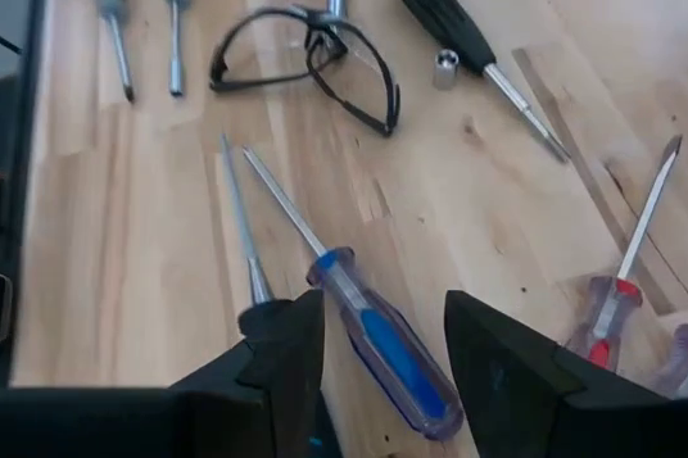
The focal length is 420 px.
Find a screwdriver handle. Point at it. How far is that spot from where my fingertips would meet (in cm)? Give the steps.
Where the fingertips would meet: pixel (387, 304), depth ≈ 10.9 cm
Screwdriver handle: pixel (387, 344), depth ≈ 19.8 cm
Forward = object depth - fingertip depth = 19.8 - 10.9 = 8.9 cm
Right of the fingertips ≈ 0.9 cm
Down from the fingertips ≈ 3.5 cm
Straight-line distance = √(forward² + right² + down²) = √(8.9² + 0.9² + 3.5²) = 9.6 cm
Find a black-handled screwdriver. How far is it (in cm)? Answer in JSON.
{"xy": [443, 18], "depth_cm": 28.5}
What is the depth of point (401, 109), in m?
0.285
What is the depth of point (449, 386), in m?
0.195
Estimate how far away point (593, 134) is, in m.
0.260
